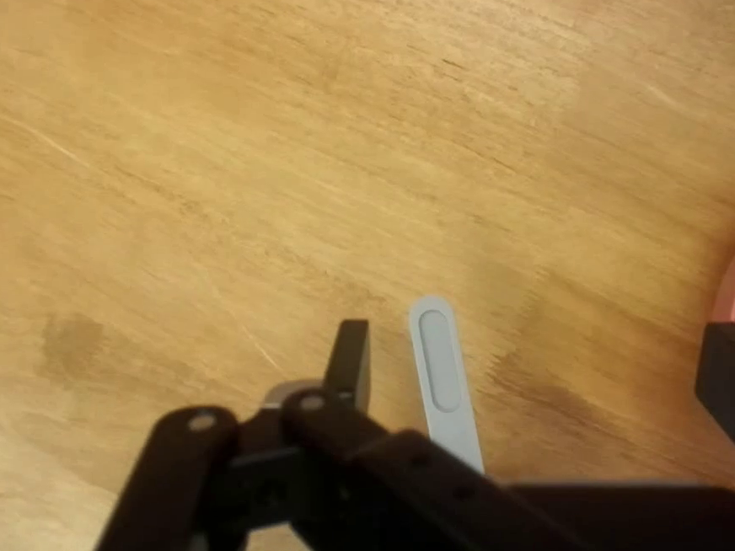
**Camera-to-pixel x=589, y=232 range? A rough figure will do.**
29 centimeters.

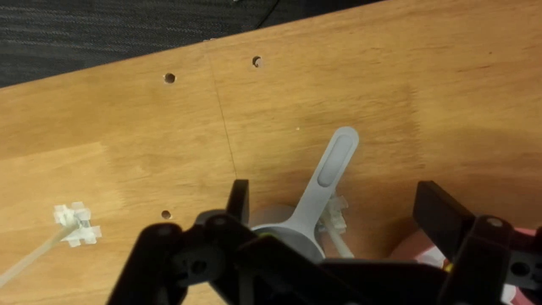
**Camera-to-pixel x=510, y=209 range? A rough figure will do.**
28 centimeters.

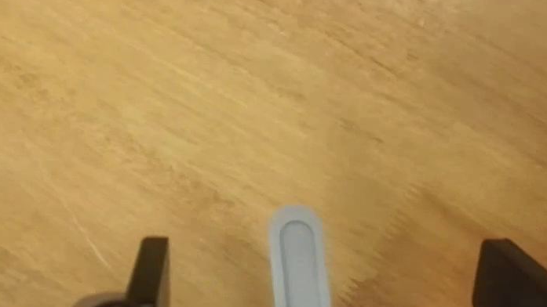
**Camera-to-pixel x=116, y=160 range? A rough figure will do.**
25 centimeters.

